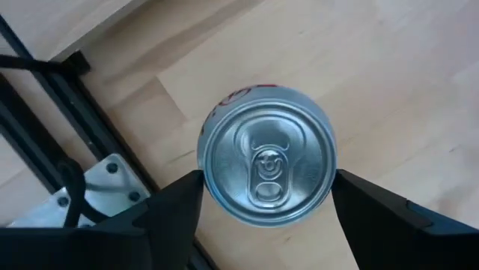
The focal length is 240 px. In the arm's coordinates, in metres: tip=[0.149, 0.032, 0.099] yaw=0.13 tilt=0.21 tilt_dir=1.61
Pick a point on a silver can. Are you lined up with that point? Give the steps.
Silver can: pixel (266, 156)
Where the gripper would land: (264, 180)
Gap right in the image ≈ 0.000 m
Gap up in the image ≈ 0.014 m
Image right, in the arm's axes = (cos(yaw), sin(yaw)) = (cos(0.13), sin(0.13)) = (0.992, 0.130)
Image up, in the arm's axes = (-sin(yaw), cos(yaw)) = (-0.130, 0.992)
Move = gap right × image right + gap up × image up = 0.000 × (0.992, 0.130) + 0.014 × (-0.130, 0.992) = (-0.002, 0.014) m
New position = tip + move = (0.149, 0.032) + (-0.002, 0.014) = (0.147, 0.046) m
Distance to move = √((-0.002)² + 0.014²) = 0.014 m
Lined up (within 0.02 m)? 0.014 < 0.02, so yes
